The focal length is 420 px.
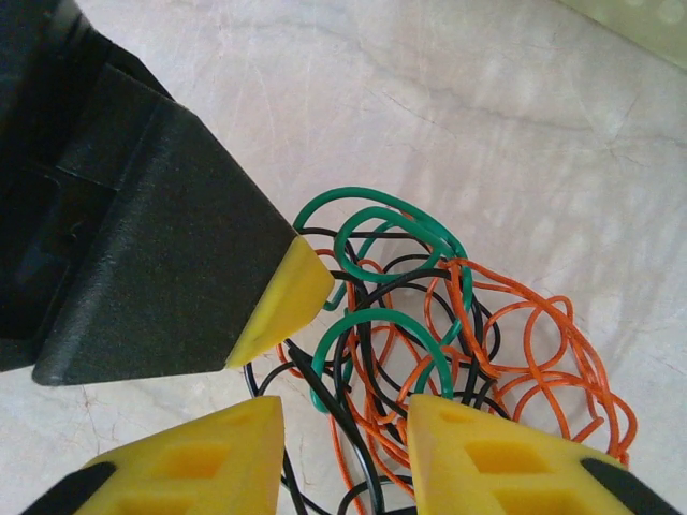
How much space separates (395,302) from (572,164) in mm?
87

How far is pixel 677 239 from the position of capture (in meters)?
0.144

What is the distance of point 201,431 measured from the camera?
0.244ft

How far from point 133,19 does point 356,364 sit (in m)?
0.273

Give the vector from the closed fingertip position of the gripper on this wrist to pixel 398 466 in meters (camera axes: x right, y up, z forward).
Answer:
(0.019, -0.036, 0.052)

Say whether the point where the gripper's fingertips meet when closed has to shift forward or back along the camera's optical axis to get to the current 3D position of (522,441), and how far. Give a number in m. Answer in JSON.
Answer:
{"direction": "back", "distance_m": 0.023}

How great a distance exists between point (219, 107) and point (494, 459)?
0.698 ft

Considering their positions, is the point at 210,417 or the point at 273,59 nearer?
the point at 210,417

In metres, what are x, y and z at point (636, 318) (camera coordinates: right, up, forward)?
(0.099, -0.020, 0.140)

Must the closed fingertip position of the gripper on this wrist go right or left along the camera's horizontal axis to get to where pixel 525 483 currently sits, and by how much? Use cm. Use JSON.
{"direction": "right", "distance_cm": 2.5}

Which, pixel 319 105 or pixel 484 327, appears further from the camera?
pixel 319 105

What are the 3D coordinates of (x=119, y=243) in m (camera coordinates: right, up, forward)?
(-0.038, 0.003, 0.073)

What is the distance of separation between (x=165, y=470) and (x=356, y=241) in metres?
0.122

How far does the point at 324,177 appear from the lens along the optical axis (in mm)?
192

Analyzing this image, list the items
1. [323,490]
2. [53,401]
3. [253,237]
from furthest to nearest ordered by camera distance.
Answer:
1. [53,401]
2. [323,490]
3. [253,237]

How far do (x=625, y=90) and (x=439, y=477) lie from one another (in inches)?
6.90

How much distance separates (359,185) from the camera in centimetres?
18.6

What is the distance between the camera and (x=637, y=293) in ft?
0.466

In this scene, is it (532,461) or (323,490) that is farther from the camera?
(323,490)

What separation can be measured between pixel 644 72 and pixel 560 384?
0.425 feet

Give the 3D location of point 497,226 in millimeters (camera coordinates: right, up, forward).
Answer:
(62, 12, 163)

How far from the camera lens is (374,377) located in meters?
0.141

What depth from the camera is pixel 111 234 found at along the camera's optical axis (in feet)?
0.240

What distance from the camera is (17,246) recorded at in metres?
0.069

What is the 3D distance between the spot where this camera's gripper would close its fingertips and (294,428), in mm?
74

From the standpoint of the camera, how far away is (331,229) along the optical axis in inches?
7.19

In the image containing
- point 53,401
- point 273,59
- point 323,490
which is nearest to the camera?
point 323,490
